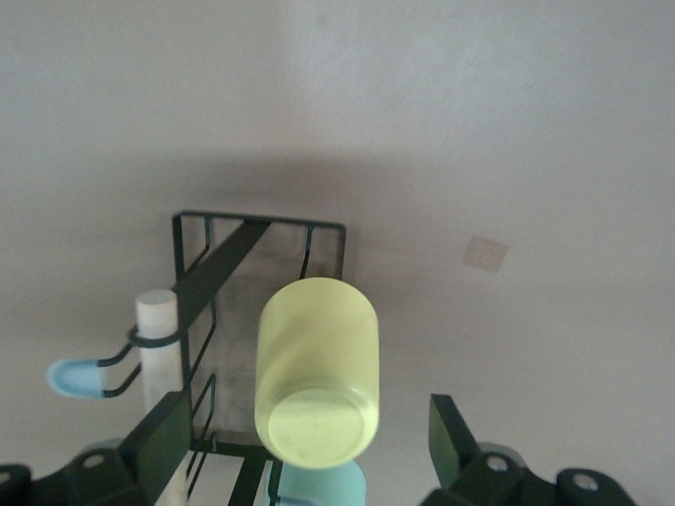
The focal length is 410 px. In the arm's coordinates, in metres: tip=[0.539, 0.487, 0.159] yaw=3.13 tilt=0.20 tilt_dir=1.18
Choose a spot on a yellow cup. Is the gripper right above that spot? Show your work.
Yellow cup: pixel (316, 364)
Going straight down, the gripper lands at: (324, 348)
Offset right in the image ≈ -0.003 m
Offset up in the image ≈ -0.005 m
Image right, in the arm's axes = (cos(yaw), sin(yaw)) = (cos(3.13), sin(3.13)) = (-1.000, 0.012)
Image up, in the arm's axes = (-sin(yaw), cos(yaw)) = (-0.012, -1.000)
Move = offset right × image right + offset up × image up = -0.003 × (-1.000, 0.012) + (-0.005) × (-0.012, -1.000) = (0.003, 0.005) m
New position = tip + move = (0.539, 0.487) + (0.003, 0.005) = (0.542, 0.492) m
Distance to move = √(0.003² + 0.005²) = 0.006 m
Lined up (within 0.02 m)? 0.006 < 0.02, so yes
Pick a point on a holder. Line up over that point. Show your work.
Holder: pixel (259, 224)
Going straight down, the gripper lands at: (324, 348)
Offset right in the image ≈ -0.057 m
Offset up in the image ≈ 0.038 m
Image right, in the arm's axes = (cos(yaw), sin(yaw)) = (cos(3.13), sin(3.13)) = (-1.000, 0.012)
Image up, in the arm's axes = (-sin(yaw), cos(yaw)) = (-0.012, -1.000)
Move = offset right × image right + offset up × image up = -0.057 × (-1.000, 0.012) + 0.038 × (-0.012, -1.000) = (0.057, -0.039) m
New position = tip + move = (0.539, 0.487) + (0.057, -0.039) = (0.596, 0.448) m
Distance to move = √(0.057² + (-0.039)²) = 0.069 m
Lined up before moving (within 0.02 m)? 0.069 ≥ 0.02, so no
